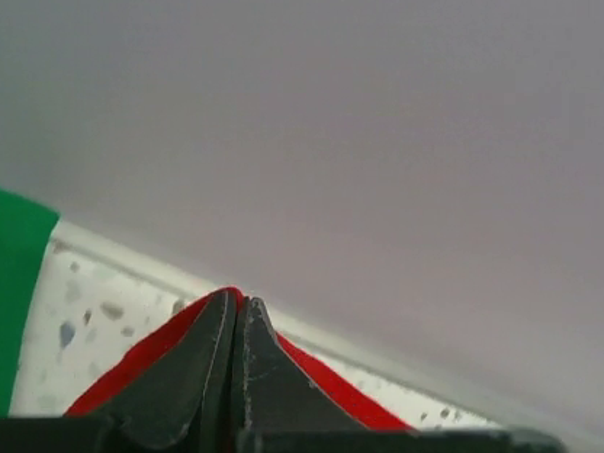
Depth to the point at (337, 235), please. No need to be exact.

The point at (337, 235) sits about 48 centimeters away.

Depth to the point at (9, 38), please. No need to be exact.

The point at (9, 38) sits about 36 centimeters away.

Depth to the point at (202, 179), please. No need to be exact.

The point at (202, 179) sits about 44 centimeters away.

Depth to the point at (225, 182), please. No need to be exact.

The point at (225, 182) sits about 44 centimeters away.

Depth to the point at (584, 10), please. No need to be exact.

The point at (584, 10) sits about 31 centimeters away.

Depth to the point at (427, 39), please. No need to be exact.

The point at (427, 39) sits about 33 centimeters away.

